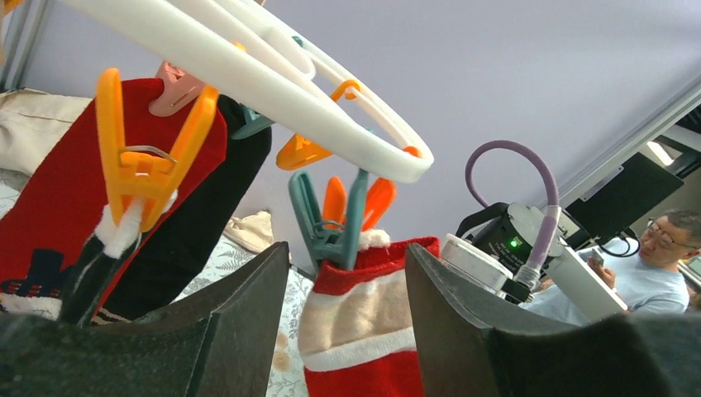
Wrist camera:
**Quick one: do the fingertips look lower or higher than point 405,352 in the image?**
higher

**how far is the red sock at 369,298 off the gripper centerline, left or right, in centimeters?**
right by 1 centimeter

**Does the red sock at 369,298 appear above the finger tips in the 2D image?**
no

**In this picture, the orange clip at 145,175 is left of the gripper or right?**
left

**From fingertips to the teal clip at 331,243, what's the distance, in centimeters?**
1 centimeter

